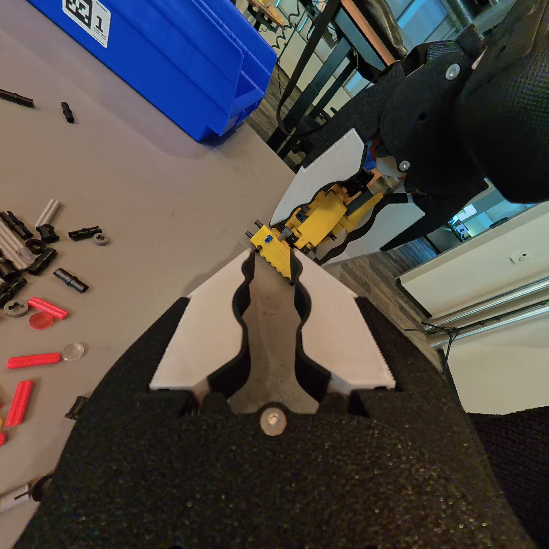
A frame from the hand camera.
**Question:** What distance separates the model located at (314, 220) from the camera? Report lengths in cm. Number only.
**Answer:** 21.2

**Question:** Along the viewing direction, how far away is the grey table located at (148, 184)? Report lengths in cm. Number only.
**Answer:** 19.6

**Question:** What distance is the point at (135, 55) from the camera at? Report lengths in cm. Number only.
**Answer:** 22.7

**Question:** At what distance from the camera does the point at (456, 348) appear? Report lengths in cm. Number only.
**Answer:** 240.7

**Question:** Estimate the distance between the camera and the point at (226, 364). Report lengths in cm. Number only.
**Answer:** 6.8

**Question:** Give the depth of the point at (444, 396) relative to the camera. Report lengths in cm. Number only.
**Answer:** 6.1

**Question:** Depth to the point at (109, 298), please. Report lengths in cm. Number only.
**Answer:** 13.3

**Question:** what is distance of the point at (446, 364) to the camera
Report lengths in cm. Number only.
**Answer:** 238.7

